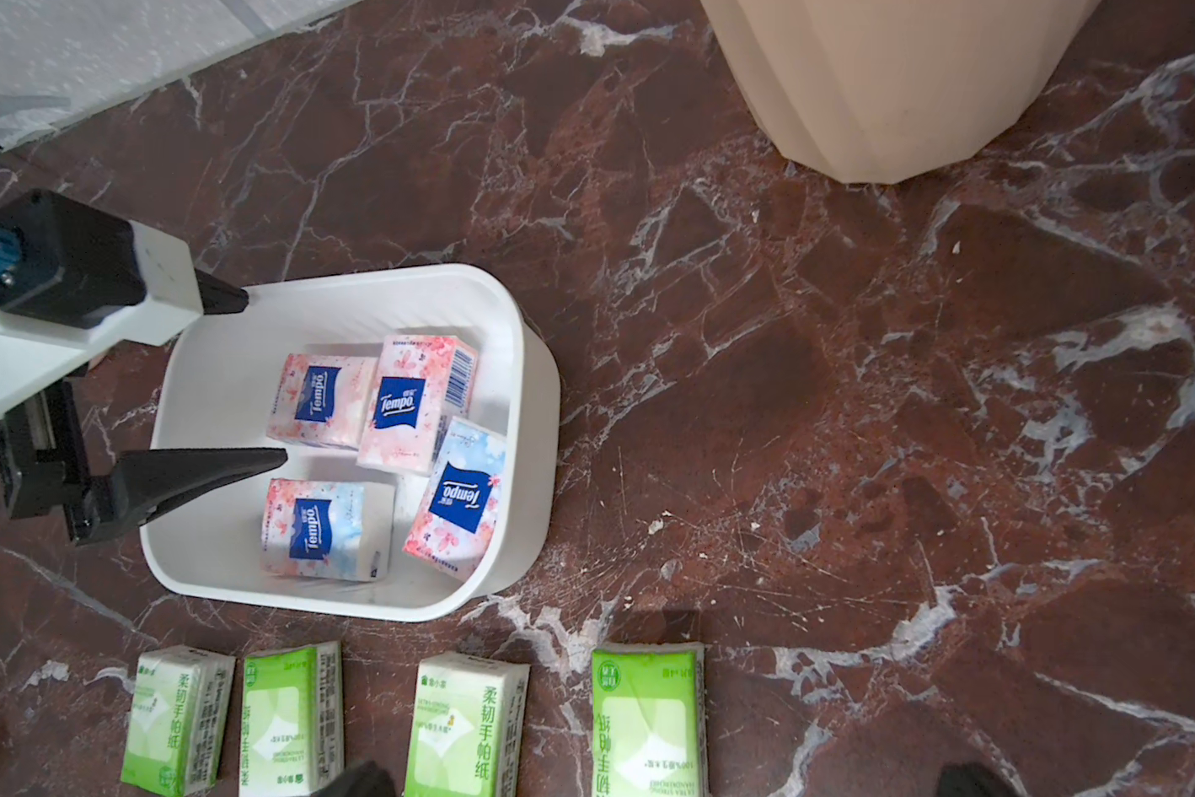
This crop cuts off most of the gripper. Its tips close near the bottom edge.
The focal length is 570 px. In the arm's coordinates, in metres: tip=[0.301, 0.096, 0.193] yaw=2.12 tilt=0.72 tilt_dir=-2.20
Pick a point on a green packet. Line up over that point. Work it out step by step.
Green packet: pixel (651, 781)
Spot straight below the gripper: (792, 651)
Gap right in the picture ~ -0.060 m
Gap up in the picture ~ -0.051 m
Picture right, in the arm's axes = (cos(yaw), sin(yaw)) = (cos(2.12), sin(2.12)) = (-0.522, 0.853)
Picture up, in the arm's axes = (-sin(yaw), cos(yaw)) = (-0.853, -0.522)
Move = gap right * picture right + gap up * picture up = -0.060 * (-0.522, 0.853) + (-0.051) * (-0.853, -0.522) = (0.075, -0.025) m
New position = tip + move = (0.301, 0.096) + (0.075, -0.025) = (0.376, 0.071) m
Length of the move = sqrt(0.075**2 + (-0.025)**2) = 0.079 m
Lined up already (within 0.02 m)? 0.079 >= 0.02, so no
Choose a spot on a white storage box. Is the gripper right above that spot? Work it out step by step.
White storage box: pixel (330, 314)
Spot straight below the gripper: (792, 651)
Gap right in the picture ~ -0.265 m
Gap up in the picture ~ 0.176 m
Picture right, in the arm's axes = (cos(yaw), sin(yaw)) = (cos(2.12), sin(2.12)) = (-0.522, 0.853)
Picture up, in the arm's axes = (-sin(yaw), cos(yaw)) = (-0.853, -0.522)
Move = gap right * picture right + gap up * picture up = -0.265 * (-0.522, 0.853) + 0.176 * (-0.853, -0.522) = (-0.012, -0.318) m
New position = tip + move = (0.301, 0.096) + (-0.012, -0.318) = (0.289, -0.222) m
Length of the move = sqrt((-0.012)**2 + (-0.318)**2) = 0.318 m
Lined up (within 0.02 m)? 0.318 >= 0.02, so no
